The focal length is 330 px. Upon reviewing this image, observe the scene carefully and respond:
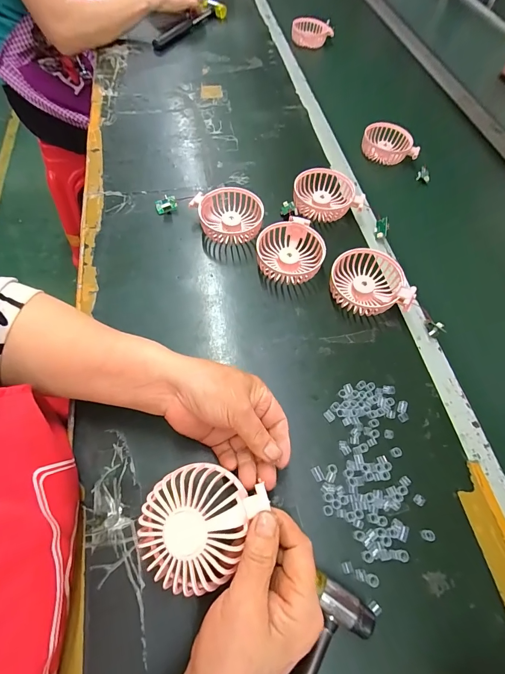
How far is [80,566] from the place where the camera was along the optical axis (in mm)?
281

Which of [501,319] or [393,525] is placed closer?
[393,525]

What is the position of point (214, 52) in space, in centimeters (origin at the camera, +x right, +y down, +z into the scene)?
(-8.3, -61.4, 70.6)

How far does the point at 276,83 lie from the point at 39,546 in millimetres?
803

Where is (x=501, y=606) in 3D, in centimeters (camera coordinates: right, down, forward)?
(21.5, 23.2, 28.1)

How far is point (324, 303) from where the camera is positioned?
426mm

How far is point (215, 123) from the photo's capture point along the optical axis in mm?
589

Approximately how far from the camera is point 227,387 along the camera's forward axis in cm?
27.4

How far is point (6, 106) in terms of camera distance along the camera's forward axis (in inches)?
58.15

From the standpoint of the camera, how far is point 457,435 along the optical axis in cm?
35.0

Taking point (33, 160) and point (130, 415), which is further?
point (33, 160)

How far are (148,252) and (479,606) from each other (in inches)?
20.34

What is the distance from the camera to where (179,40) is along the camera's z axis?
2.324ft

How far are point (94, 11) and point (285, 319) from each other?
0.744 m

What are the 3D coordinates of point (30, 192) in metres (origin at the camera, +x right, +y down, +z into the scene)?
(-0.938, -0.611, 1.383)

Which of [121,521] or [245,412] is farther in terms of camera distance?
[121,521]

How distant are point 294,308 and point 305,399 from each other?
4.73 inches

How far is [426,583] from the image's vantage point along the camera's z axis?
0.945 ft

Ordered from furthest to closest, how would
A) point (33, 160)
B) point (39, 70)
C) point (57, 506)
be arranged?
point (33, 160), point (39, 70), point (57, 506)

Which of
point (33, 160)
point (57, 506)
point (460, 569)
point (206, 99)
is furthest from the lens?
point (33, 160)

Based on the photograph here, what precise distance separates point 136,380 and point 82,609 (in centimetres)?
19.1

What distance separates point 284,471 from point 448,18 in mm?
1644

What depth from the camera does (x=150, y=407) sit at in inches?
11.49
